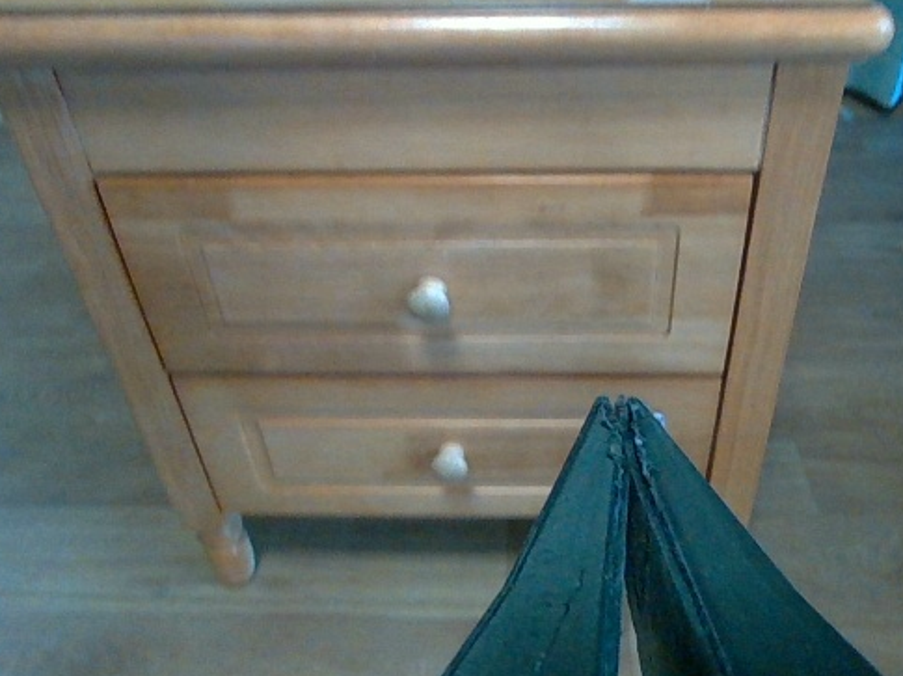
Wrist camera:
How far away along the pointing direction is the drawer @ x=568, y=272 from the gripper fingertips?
about 300 mm

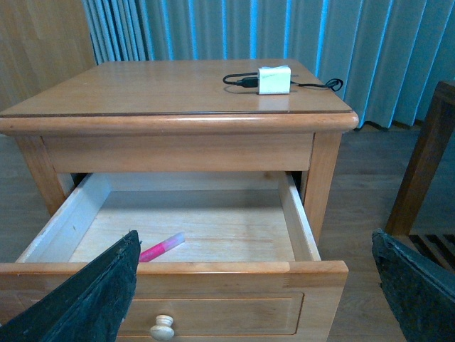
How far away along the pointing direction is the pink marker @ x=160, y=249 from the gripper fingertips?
about 233 mm

